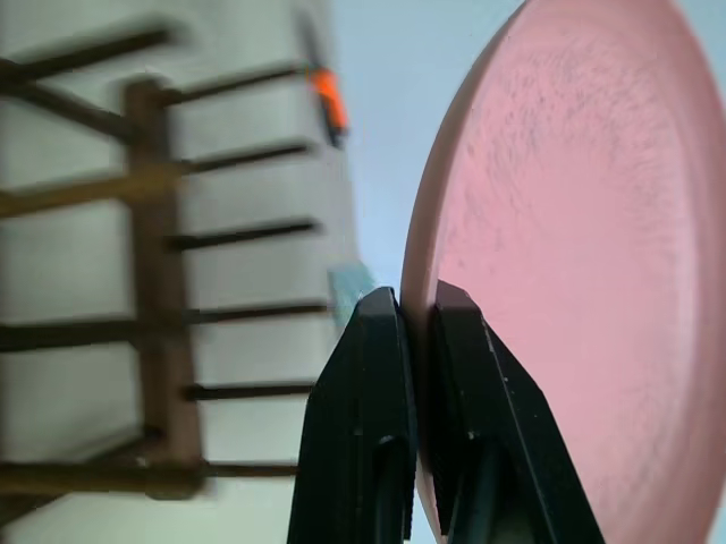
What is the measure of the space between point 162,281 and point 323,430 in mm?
183

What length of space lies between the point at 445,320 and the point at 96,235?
0.185 m

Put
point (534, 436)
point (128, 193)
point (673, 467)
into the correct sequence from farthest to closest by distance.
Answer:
point (673, 467) → point (128, 193) → point (534, 436)

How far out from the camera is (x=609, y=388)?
168 millimetres

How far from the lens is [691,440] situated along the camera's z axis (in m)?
0.180

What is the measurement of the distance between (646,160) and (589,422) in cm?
10.7

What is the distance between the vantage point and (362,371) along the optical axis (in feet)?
0.228

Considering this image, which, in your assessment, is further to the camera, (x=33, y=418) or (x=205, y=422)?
(x=205, y=422)

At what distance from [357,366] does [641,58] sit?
6.52 inches

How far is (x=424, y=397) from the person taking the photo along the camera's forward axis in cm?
7.7

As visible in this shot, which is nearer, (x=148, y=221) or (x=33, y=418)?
(x=33, y=418)

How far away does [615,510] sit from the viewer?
0.519 feet

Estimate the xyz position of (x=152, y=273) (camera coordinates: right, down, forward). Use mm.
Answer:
(-100, 1, 217)

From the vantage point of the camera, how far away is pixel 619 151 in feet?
0.558

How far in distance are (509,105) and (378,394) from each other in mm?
100

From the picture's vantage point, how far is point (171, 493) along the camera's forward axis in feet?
0.369

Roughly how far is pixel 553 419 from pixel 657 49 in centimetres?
16.1

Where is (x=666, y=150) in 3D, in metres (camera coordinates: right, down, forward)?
(0.128, -0.051, 0.184)

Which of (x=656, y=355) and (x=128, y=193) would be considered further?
(x=656, y=355)

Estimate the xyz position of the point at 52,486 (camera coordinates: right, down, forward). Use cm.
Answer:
(-8.2, 5.8, 11.9)

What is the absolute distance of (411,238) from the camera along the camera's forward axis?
0.086 meters

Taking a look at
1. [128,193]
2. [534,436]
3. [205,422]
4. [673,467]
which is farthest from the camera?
[205,422]

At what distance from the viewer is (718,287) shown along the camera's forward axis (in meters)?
0.198
